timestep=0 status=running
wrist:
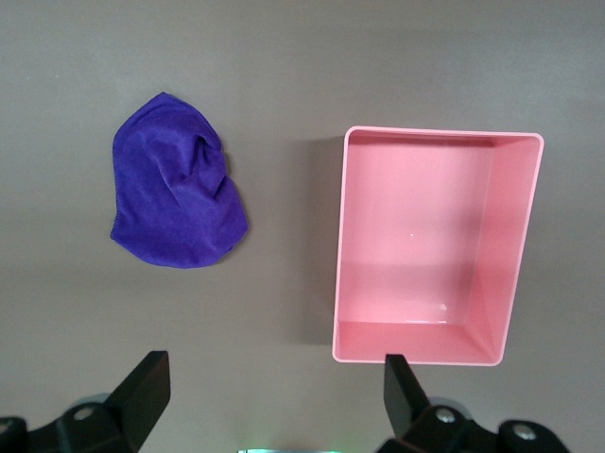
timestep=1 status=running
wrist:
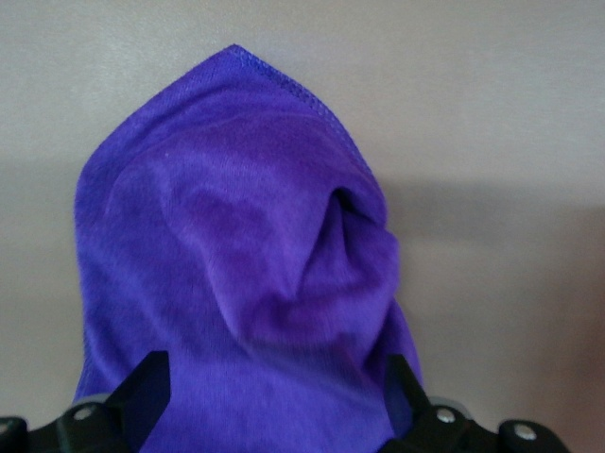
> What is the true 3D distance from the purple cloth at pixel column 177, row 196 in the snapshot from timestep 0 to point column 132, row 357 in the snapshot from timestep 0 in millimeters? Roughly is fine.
306 millimeters
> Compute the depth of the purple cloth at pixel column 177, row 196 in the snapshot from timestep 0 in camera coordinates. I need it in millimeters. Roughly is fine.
535 millimeters
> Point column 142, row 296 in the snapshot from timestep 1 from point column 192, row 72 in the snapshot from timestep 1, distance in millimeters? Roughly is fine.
122 millimeters
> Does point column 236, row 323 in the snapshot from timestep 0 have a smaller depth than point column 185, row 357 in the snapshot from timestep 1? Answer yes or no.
No
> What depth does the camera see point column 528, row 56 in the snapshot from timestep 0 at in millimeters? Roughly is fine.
506 millimeters
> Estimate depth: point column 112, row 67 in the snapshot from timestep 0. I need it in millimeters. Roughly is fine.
513 millimeters
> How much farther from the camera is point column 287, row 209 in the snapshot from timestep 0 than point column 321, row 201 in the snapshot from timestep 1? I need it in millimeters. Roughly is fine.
403 millimeters
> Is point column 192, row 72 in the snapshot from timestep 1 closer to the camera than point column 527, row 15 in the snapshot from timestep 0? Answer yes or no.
Yes
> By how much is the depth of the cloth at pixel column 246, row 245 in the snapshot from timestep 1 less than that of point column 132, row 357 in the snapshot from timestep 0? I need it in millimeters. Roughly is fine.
456 millimeters
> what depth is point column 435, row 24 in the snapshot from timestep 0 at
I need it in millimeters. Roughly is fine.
497 millimeters
